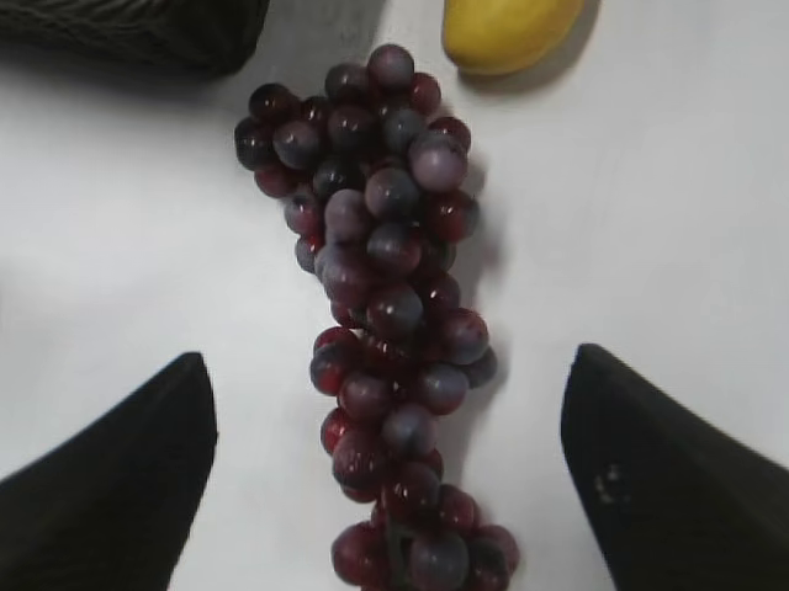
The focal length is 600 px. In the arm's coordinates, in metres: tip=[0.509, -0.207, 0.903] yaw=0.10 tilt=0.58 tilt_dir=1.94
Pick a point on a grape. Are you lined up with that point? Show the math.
Grape: pixel (382, 309)
Going straight down, the gripper lands at: (430, 379)
Error right in the picture ≈ -0.014 m
Error up in the picture ≈ 0.022 m
Picture right, in the arm's axes = (cos(yaw), sin(yaw)) = (cos(0.10), sin(0.10)) = (0.995, 0.100)
Picture up, in the arm's axes = (-sin(yaw), cos(yaw)) = (-0.100, 0.995)
Move = error right × picture right + error up × picture up = -0.014 × (0.995, 0.100) + 0.022 × (-0.100, 0.995) = (-0.016, 0.020) m
Goal = tip + move = (0.509, -0.207) + (-0.016, 0.020) = (0.493, -0.187) m
Distance to move = √((-0.016)² + 0.020²) = 0.026 m
Lined up (within 0.02 m)? 0.026 ≥ 0.02, so no
